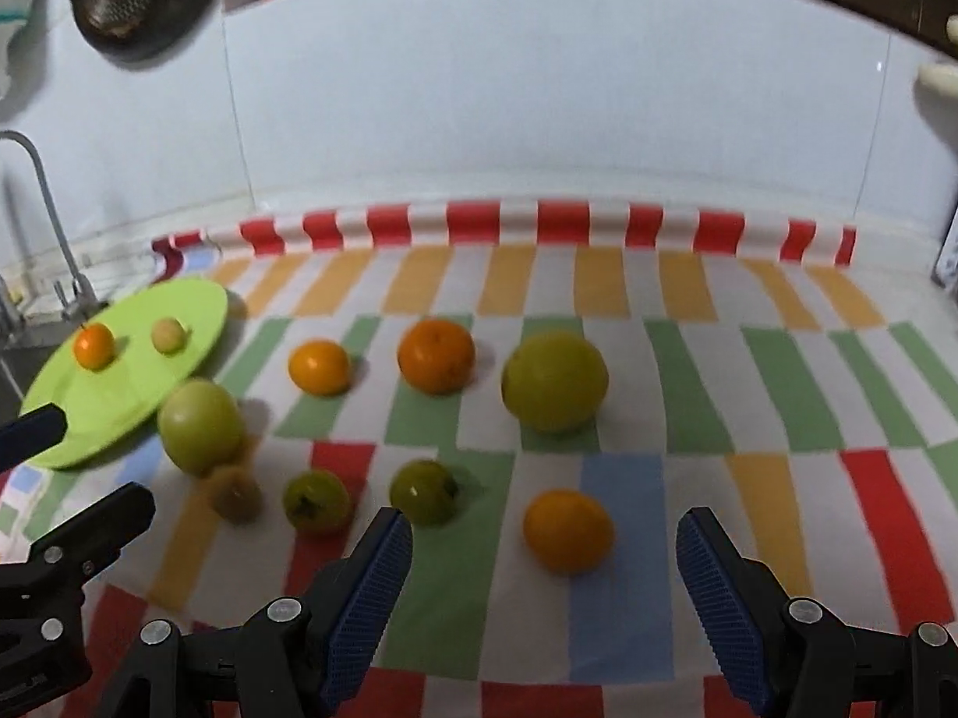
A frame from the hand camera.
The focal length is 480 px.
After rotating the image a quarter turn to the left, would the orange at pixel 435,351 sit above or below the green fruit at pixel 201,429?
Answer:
above
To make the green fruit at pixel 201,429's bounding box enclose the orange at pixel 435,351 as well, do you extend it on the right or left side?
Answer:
right
